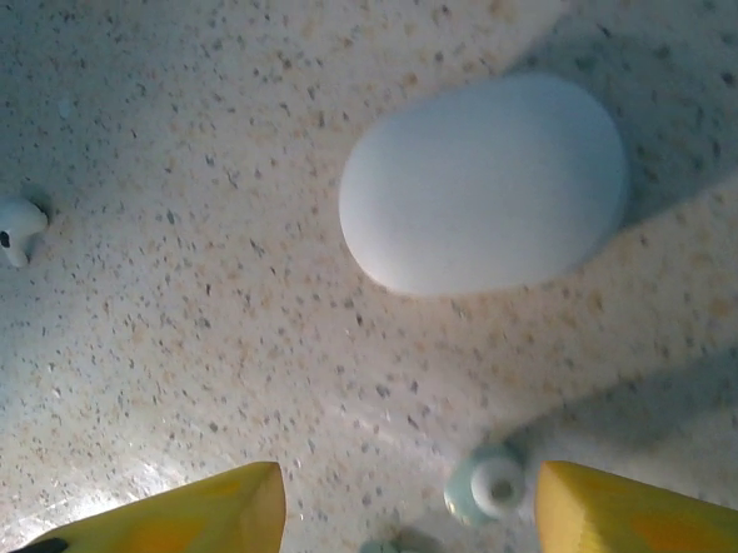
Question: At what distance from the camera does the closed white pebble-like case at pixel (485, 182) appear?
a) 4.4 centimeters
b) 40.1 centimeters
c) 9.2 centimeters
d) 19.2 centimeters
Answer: c)

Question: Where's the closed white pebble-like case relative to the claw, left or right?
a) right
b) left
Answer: a)

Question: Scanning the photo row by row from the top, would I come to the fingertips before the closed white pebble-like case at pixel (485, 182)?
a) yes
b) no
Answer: b)

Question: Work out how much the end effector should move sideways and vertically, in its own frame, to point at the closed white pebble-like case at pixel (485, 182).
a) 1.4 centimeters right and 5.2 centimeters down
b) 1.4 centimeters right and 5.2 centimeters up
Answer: b)

